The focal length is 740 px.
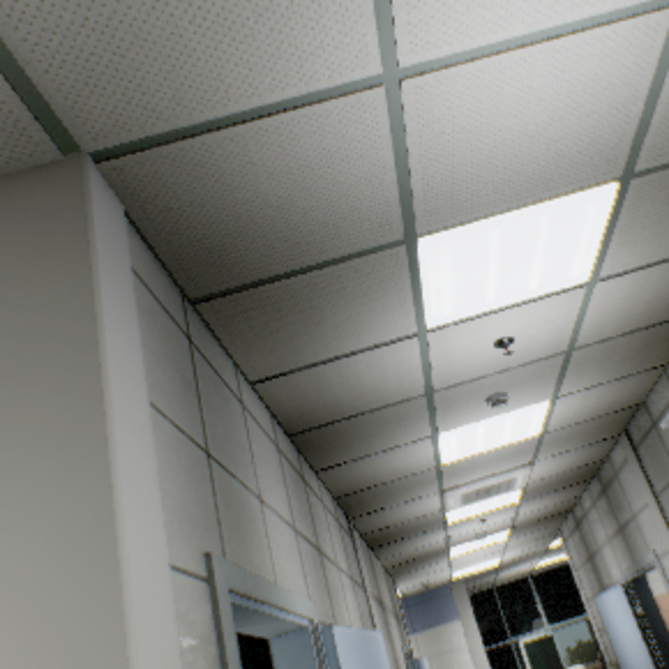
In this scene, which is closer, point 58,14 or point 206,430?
point 58,14

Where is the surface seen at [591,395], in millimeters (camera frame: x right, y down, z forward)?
(2161, 495, 6044)

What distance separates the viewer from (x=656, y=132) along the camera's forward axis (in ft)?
9.44

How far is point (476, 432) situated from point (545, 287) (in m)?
2.43

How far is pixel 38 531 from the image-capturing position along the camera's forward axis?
72.2 inches

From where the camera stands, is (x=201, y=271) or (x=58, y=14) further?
(x=201, y=271)

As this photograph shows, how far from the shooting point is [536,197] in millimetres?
3106

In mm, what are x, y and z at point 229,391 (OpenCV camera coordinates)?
(-479, 252, 3578)

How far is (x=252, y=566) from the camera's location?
10.1 feet

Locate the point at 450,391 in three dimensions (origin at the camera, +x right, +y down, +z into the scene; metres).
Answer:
(0.82, 0.37, 5.05)

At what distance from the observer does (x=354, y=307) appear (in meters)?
3.62

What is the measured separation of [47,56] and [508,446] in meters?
5.69

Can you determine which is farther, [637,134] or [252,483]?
[252,483]

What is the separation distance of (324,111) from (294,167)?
0.28 metres

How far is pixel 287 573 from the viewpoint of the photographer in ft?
12.3

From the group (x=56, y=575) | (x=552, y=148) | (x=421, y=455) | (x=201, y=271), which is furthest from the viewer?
(x=421, y=455)

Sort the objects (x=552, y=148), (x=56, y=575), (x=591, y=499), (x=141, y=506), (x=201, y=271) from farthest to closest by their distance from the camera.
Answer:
(x=591, y=499)
(x=201, y=271)
(x=552, y=148)
(x=141, y=506)
(x=56, y=575)

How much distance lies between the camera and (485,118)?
2.56m

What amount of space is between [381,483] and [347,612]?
4.83ft

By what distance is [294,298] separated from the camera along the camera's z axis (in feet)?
11.2

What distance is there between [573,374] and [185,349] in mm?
3431

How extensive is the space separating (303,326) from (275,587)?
1183 mm

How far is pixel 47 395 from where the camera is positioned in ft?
6.48
